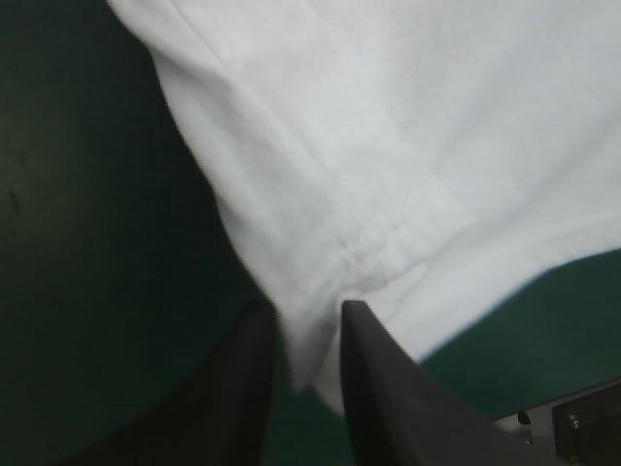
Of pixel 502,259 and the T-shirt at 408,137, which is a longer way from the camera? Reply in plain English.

That's pixel 502,259.

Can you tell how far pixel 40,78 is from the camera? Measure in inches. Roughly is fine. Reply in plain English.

Somewhere near 6 in.

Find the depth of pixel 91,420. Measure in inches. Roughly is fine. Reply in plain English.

Estimated at 8 in.

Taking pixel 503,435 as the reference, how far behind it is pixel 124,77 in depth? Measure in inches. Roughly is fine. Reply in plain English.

4 in farther.

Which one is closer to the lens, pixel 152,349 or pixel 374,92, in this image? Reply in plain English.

Pixel 374,92 sits closer.

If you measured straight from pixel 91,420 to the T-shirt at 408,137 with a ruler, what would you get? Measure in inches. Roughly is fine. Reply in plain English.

Close to 7 in.

